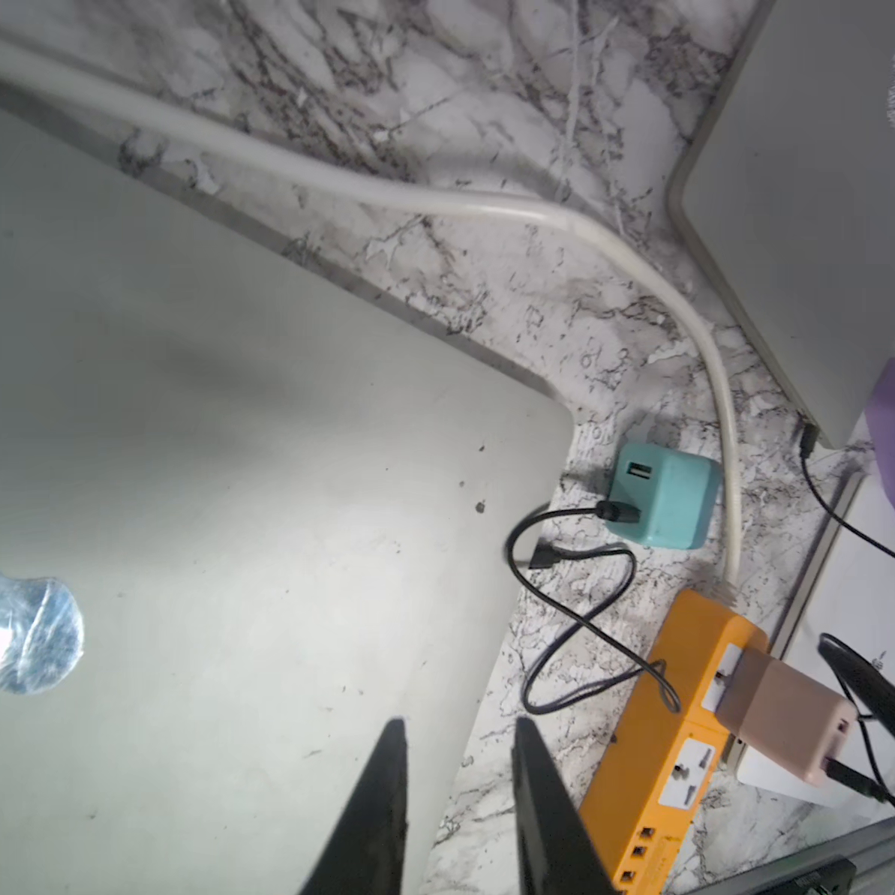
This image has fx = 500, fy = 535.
Operator: How far off is the orange power strip from the fingertips in each gripper direction (millimetres)?
Robot: right by 105 / down by 138 / forward by 95
Operator: Along the hand's up/down axis, how far is the laptop near (826, 166) from the gripper's pointing line (millimetres)?
Robot: up by 96
Operator: What is the depth value of the laptop near (826, 166) (millimetres)? Leave out the unit.
Robot: 242
Operator: If the gripper were to line up with the laptop near (826, 166), would it shift left or right?
Robot: right
Operator: The teal charger near (666, 482): still ahead of the fingertips after they advance 55 mm in the direction they face? Answer yes or no.
Robot: yes
